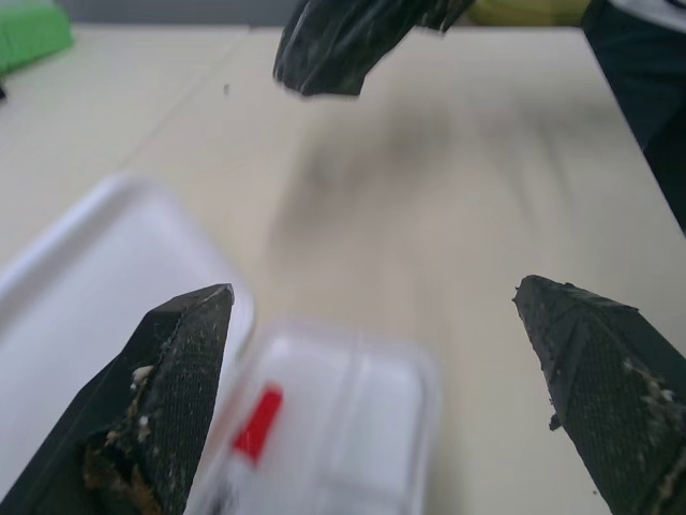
How far is the red cap near (x=255, y=424) from where the picture was taken, in centimetres? Leave out the unit.
19.1
What's the distance to the spot at pixel (x=635, y=484) from the camera position, in centimetres? Leave out the unit.
6.4
Which of the spot at pixel (x=94, y=396) and the spot at pixel (x=478, y=143) is at the front, depth-wise?
spot at pixel (x=94, y=396)
The red cap near (x=255, y=424) to the spot at pixel (x=478, y=143), how far, in centimetres? Leave out the unit.
29.3
Judging by depth only, is the spot at pixel (x=400, y=486) nearer to the viewer than the spot at pixel (x=614, y=457)? Yes or no?
No.
Find the depth of the spot at pixel (x=607, y=343). Measure in centimetres. Leave out the unit.
7.0
